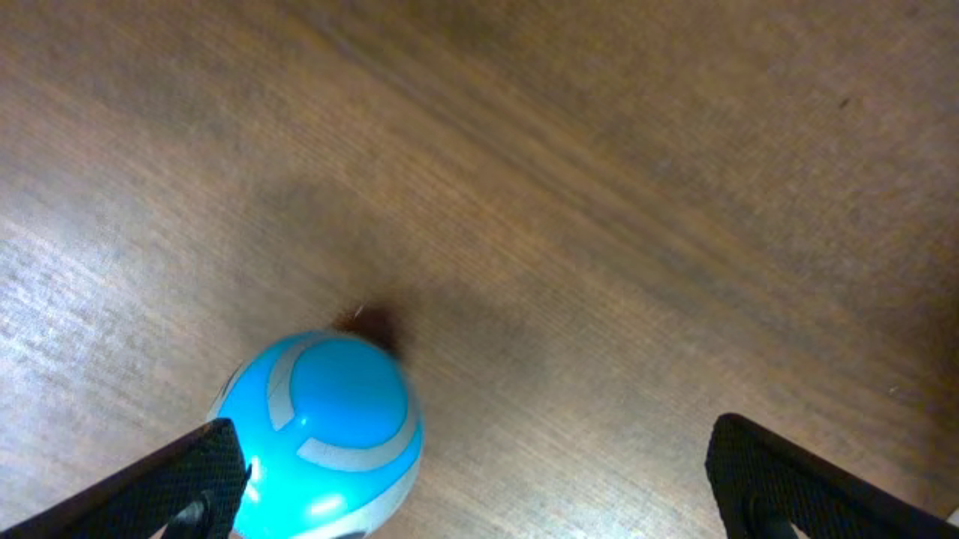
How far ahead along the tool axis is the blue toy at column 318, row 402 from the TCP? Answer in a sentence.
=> The axial distance from the jaws to the blue toy at column 318, row 402 is 2.2 cm.
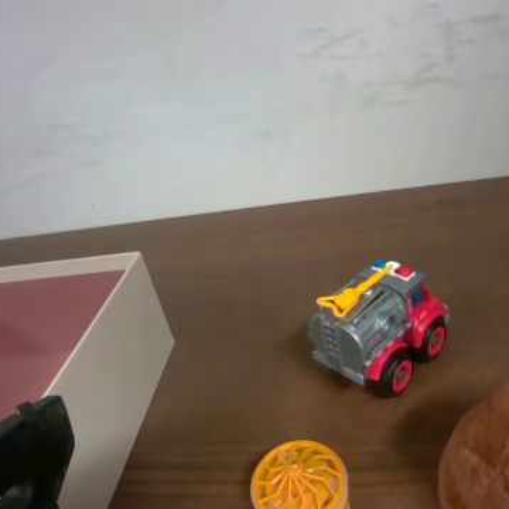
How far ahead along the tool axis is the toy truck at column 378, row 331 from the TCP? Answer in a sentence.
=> The axial distance from the jaws to the toy truck at column 378, row 331 is 17.1 cm.
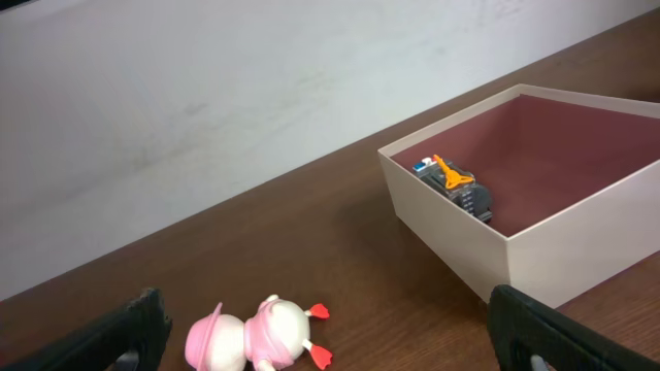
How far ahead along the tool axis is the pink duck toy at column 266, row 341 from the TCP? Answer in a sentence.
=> The axial distance from the jaws to the pink duck toy at column 266, row 341 is 11.6 cm.
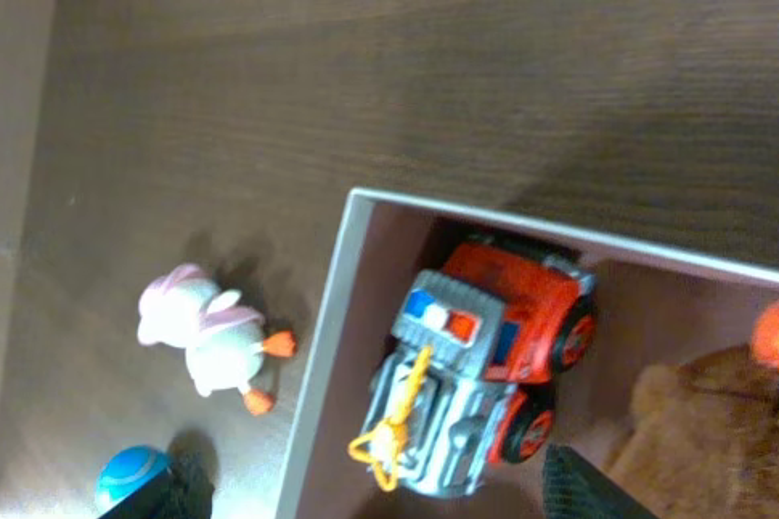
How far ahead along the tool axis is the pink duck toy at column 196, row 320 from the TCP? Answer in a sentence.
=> The axial distance from the jaws to the pink duck toy at column 196, row 320 is 24.5 cm.
